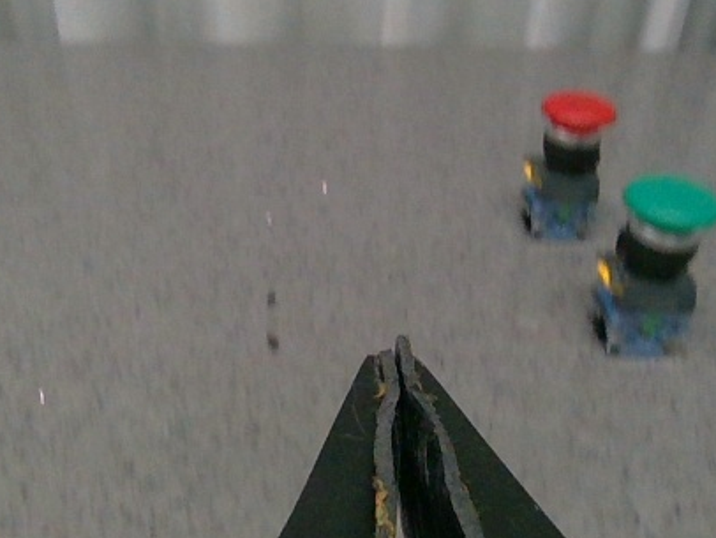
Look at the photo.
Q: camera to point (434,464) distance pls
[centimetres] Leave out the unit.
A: 7.8
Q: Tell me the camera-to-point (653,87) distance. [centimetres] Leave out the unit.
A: 61.1
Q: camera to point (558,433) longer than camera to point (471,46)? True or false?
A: false
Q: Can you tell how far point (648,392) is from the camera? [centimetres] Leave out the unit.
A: 30.8
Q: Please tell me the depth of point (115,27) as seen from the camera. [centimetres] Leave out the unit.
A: 66.2
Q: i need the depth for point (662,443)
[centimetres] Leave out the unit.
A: 28.5
